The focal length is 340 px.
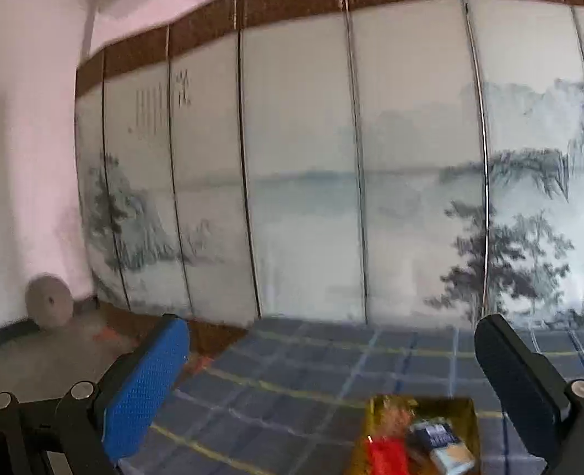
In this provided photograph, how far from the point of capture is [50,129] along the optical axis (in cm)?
239.5

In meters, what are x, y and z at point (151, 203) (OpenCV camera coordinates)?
(-0.776, -0.179, 1.752)

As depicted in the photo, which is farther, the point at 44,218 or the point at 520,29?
the point at 44,218

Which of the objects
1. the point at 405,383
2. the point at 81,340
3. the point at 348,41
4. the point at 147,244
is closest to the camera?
the point at 405,383

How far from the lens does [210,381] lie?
2.226 ft

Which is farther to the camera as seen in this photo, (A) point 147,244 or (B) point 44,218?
(B) point 44,218

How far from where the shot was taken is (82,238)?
2.78 meters

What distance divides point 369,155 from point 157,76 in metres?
1.24

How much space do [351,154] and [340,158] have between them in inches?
1.80

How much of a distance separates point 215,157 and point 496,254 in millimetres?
1267

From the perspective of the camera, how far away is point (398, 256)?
1.28 meters

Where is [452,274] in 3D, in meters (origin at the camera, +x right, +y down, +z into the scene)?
(0.605, 0.148, 1.185)

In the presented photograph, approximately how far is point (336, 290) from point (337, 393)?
0.82 metres

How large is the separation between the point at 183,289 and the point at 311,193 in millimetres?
933

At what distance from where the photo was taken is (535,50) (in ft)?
2.89

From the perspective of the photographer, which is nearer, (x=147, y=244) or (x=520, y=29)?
(x=520, y=29)

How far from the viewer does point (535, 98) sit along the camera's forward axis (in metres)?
0.93

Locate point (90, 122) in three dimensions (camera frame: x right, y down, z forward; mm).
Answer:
(-1329, -707, 1824)

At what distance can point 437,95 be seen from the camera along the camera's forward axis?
1081 millimetres

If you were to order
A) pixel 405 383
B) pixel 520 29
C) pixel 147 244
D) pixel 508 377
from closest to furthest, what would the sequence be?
pixel 508 377 < pixel 405 383 < pixel 520 29 < pixel 147 244

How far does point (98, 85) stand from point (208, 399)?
1983 mm

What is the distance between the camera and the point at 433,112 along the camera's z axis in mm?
1103

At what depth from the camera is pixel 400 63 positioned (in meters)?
1.12
